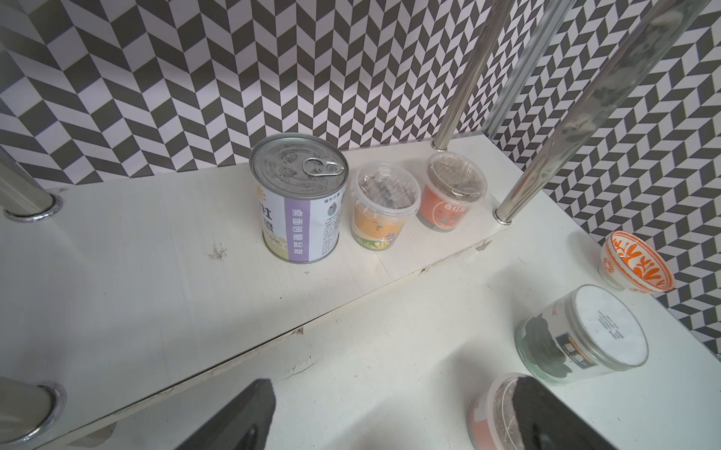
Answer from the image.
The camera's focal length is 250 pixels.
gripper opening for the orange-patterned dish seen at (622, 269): 12 cm
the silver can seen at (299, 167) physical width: 7 cm
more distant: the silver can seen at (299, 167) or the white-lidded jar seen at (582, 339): the white-lidded jar
